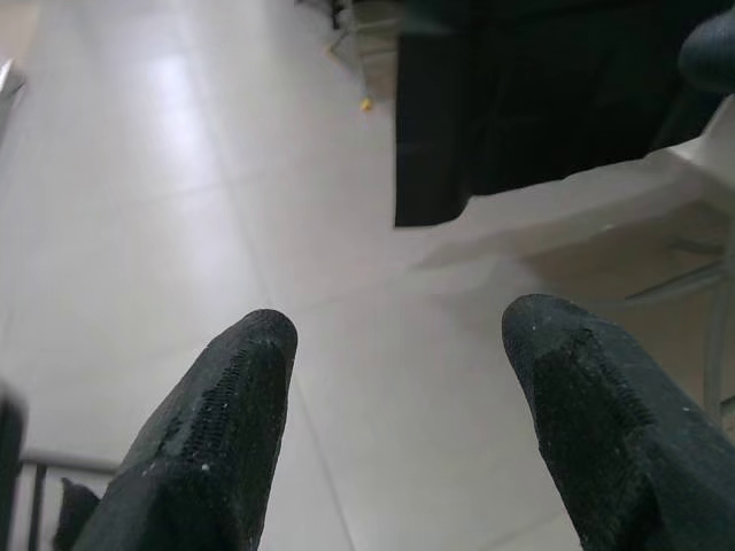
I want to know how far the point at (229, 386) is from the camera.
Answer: 7 centimeters
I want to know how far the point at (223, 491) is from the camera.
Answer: 6 centimeters
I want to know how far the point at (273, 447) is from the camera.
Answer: 8 centimeters
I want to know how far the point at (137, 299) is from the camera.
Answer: 92 centimeters
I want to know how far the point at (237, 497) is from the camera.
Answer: 6 centimeters
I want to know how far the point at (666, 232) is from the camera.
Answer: 106 centimeters
